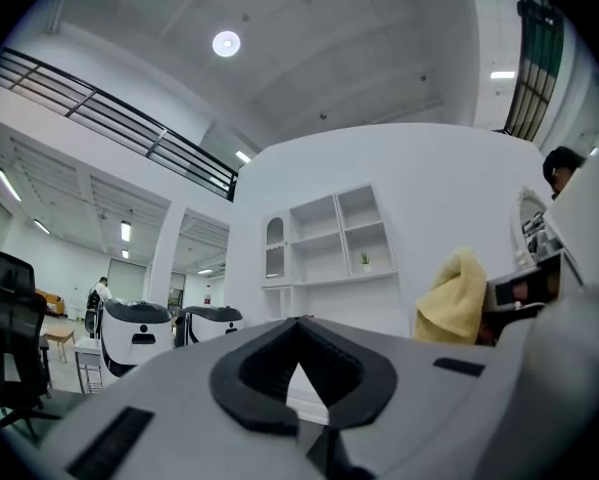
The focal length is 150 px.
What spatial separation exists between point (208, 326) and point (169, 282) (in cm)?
82.4

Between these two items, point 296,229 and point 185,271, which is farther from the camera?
point 185,271

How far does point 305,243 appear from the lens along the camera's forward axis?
1199mm

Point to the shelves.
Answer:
(336, 240)

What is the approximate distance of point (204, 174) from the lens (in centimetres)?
243.5

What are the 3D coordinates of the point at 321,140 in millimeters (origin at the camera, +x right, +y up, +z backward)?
(291, 1281, -1786)

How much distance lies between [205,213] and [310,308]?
199.0cm

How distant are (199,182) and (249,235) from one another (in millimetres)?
1489

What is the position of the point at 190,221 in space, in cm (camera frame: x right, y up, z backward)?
(-191.0, 32.3, -235.9)

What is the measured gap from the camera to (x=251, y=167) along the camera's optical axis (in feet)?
8.562

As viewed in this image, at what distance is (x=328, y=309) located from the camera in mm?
1155

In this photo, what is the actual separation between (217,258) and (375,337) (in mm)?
5085

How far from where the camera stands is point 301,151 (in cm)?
193.2

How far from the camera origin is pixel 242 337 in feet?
0.249

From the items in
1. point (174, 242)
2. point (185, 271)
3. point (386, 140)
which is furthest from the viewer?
point (185, 271)

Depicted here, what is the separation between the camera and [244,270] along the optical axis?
185.3 cm

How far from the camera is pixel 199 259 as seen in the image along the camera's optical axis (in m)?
4.550

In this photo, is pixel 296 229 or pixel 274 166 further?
pixel 274 166
